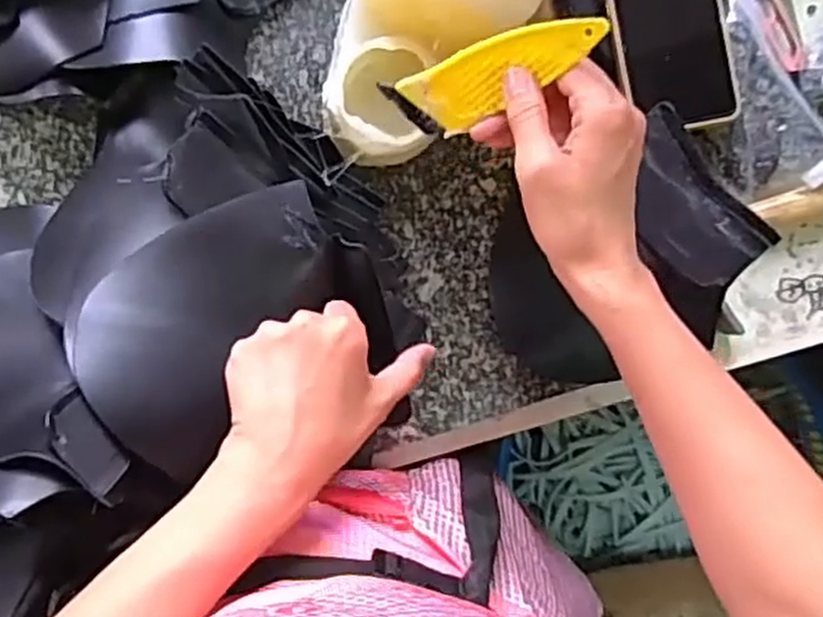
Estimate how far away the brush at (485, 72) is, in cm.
43.1
